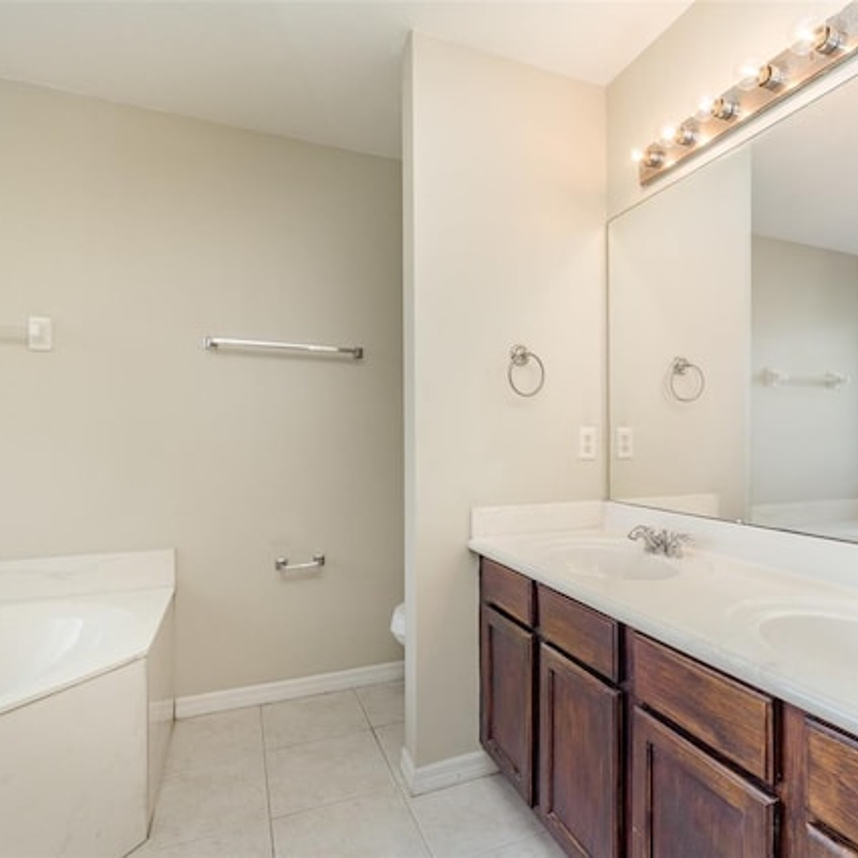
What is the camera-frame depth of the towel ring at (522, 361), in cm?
197.9
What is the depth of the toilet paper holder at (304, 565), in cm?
249.2
